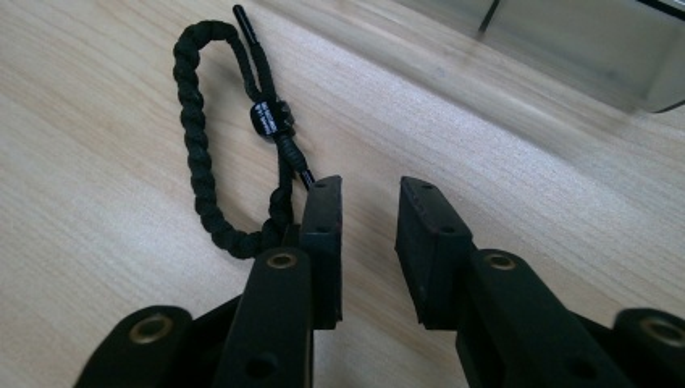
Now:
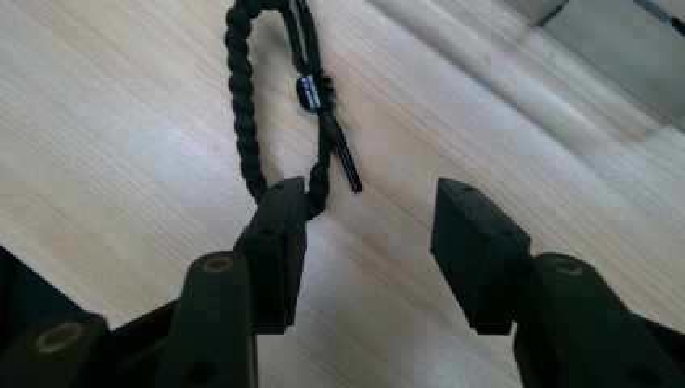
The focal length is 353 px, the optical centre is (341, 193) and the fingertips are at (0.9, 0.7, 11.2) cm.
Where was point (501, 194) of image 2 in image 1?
[481, 202]
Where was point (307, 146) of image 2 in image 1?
[268, 177]
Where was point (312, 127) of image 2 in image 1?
[271, 156]
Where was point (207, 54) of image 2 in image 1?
[161, 97]
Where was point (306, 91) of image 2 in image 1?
[260, 118]
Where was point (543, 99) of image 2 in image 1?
[503, 102]
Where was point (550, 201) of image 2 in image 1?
[534, 203]
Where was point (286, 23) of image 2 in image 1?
[237, 55]
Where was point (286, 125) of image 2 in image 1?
[244, 157]
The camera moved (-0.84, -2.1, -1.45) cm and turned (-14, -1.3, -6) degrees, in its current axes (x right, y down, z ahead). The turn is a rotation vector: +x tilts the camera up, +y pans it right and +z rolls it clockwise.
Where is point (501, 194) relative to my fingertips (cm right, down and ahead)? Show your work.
Same point in image 1: (481, 202)
Lens distortion: small
With the camera's turn undone = (481, 202) rotated by (14, 1.3, 6) degrees = (496, 130)
Parallax in y = 130 - 194 = -64 px
Pixels from centre = 130 - 193 = -63 px
Depth = (focal length × move down - pixels from centre × move ahead) / parallax = (353 × (-2.1) - (-63) × (-1.45)) / (-64) = (-741.3 - 91.35) / (-64) = -832.65 / (-64) = 13.0 cm
Right of the camera = (x - centre x) × depth / focal length = (501 - 341) × 13.0 / 353 = 5.9 cm
Down from the camera = (y - centre y) × depth / focal length = (194 - 193) × 13.0 / 353 = 0.0 cm
From the fingertips = (right, down, depth) - fingertips = (5.9, 0.0, 13.0) - (0.9, 0.7, 11.2) = (5.0, -0.7, 1.8) cm
Between the fingers? no
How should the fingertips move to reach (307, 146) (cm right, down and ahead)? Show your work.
Same point in image 1: (268, 177)
Lens distortion: small
With the camera's turn undone = (268, 177) rotated by (14, 1.3, 6) degrees = (280, 81)
Parallax in y = 81 - 146 = -65 px
Pixels from centre = 81 - 193 = -112 px
Depth = (focal length × move down - pixels from centre × move ahead) / parallax = (353 × (-2.1) - (-112) × (-1.45)) / (-65) = (-741.3 - 162.4) / (-65) = -903.7 / (-65) = 13.9 cm
Right of the camera = (x - centre x) × depth / focal length = (307 - 341) × 13.9 / 353 = -1.3 cm
Down from the camera = (y - centre y) × depth / focal length = (146 - 193) × 13.9 / 353 = -1.9 cm
From the fingertips = (right, down, depth) - fingertips = (-1.3, -1.9, 13.9) - (0.9, 0.7, 11.2) = (-2.2, -2.6, 2.7) cm
Between the fingers? no
